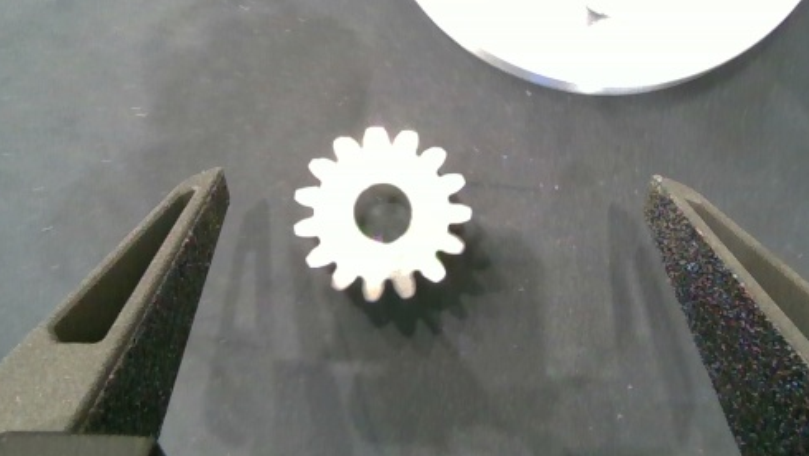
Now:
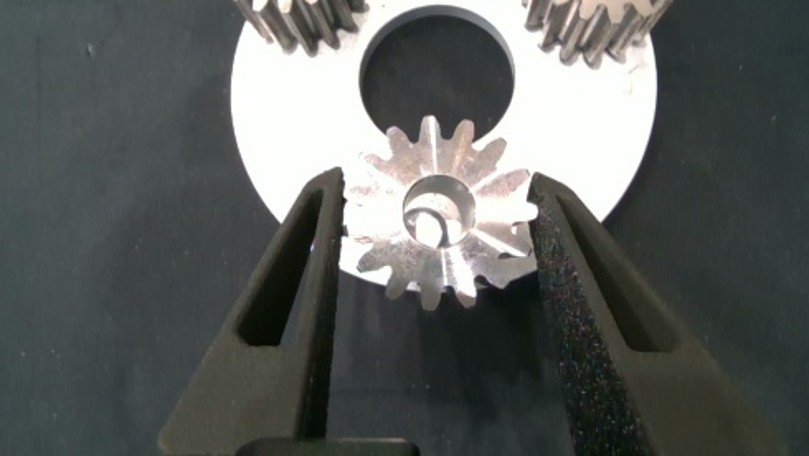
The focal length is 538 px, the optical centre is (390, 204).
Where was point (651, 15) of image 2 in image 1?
out of view
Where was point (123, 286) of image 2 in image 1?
[219, 49]
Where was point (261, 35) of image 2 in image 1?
out of view
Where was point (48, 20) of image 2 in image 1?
out of view
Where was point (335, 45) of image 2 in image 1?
out of view
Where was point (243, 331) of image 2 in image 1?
on the gripper
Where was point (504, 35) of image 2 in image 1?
out of view
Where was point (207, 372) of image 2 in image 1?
on the gripper
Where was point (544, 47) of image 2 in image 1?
out of view
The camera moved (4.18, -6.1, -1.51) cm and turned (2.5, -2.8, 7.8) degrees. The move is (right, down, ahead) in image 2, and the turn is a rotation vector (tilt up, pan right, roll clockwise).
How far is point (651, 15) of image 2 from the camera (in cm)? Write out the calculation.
Same point in image 1: out of view, so can't triangulate
Estimated depth ≈ 14.6 cm
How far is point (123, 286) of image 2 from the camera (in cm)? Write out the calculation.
Same point in image 1: (219, 49)
Lens distortion: small
With the camera's turn undone = (219, 49) rotated by (-2.5, 2.8, -7.8) degrees = (232, 98)
Shift in y = 98 - 286 = -188 px
Pixels from centre = 98 - 204 = -106 px
Depth = (focal length × move down - pixels from centre × move ahead) / shift = (538 × (-6.1) - (-106) × (-1.51)) / (-188) = (-3281.8 - 160.06) / (-188) = -3441.86 / (-188) = 18.3 cm
